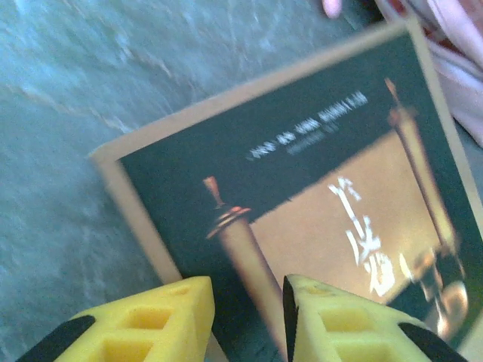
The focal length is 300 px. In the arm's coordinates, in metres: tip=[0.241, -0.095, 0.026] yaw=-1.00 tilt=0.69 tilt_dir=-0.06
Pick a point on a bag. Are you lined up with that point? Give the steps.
Bag: pixel (451, 23)
Going straight down, the gripper lands at: (239, 290)
Offset right in the image ≈ 0.098 m
Offset up in the image ≈ 0.108 m
Image right, in the arm's axes = (cos(yaw), sin(yaw)) = (cos(-1.00), sin(-1.00)) = (0.540, -0.841)
Image up, in the arm's axes = (-sin(yaw), cos(yaw)) = (0.841, 0.540)
Move = offset right × image right + offset up × image up = 0.098 × (0.540, -0.841) + 0.108 × (0.841, 0.540) = (0.144, -0.024) m
New position = tip + move = (0.241, -0.095) + (0.144, -0.024) = (0.385, -0.119) m
Distance to move = √(0.144² + (-0.024)²) = 0.146 m
Lined up (within 0.02 m)? 0.146 ≥ 0.02, so no
